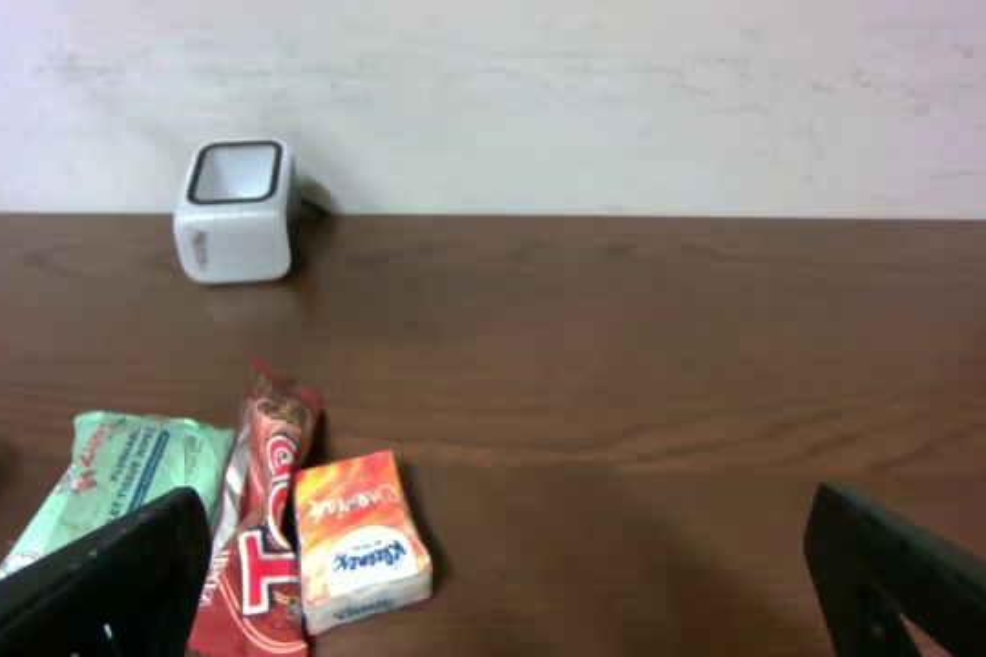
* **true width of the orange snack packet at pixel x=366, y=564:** 5 centimeters
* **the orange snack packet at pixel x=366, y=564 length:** 7 centimeters
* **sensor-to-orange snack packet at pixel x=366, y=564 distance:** 24 centimeters
